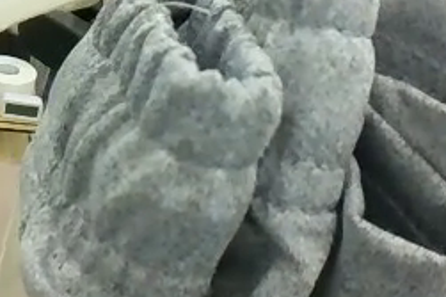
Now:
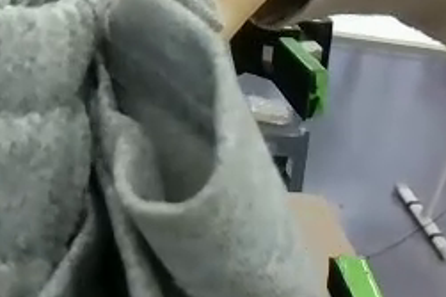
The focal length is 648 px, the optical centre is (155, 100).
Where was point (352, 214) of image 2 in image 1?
hidden
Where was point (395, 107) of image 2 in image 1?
hidden
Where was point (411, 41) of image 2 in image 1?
hidden
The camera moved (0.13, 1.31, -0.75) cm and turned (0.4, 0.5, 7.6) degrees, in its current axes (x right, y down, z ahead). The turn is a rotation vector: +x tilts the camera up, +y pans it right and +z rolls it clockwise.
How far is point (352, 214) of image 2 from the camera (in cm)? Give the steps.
Same point in image 1: hidden, so can't triangulate
Estimated depth: about 241.9 cm
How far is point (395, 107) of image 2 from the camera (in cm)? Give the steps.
Same point in image 1: hidden, so can't triangulate
Estimated depth: about 342.1 cm
